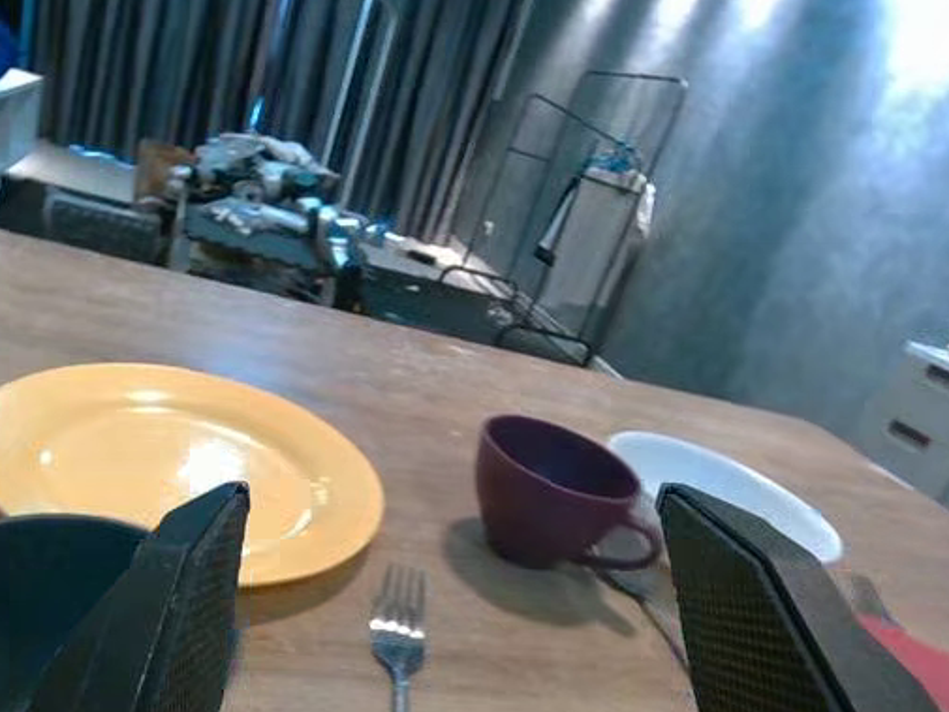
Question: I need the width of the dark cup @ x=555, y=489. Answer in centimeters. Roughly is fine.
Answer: Approximately 9 centimeters

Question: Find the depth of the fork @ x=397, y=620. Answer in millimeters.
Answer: Approximately 340 millimeters

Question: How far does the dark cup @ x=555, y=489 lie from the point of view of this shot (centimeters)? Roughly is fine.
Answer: Approximately 38 centimeters

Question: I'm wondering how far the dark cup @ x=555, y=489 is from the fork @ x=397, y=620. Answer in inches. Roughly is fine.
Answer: Approximately 4 inches

